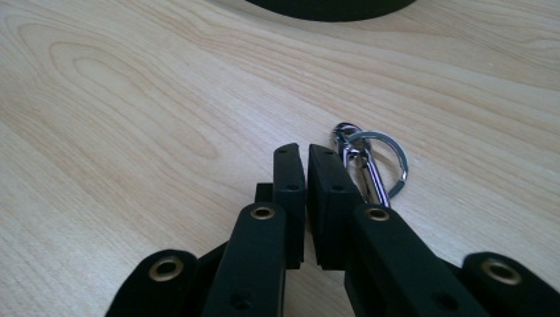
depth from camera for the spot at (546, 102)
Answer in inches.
5 in
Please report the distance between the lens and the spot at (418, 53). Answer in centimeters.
15 cm
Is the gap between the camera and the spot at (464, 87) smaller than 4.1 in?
no
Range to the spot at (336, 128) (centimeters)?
13 cm
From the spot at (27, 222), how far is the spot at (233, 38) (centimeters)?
13 cm
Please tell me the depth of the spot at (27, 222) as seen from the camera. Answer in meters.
0.11 m
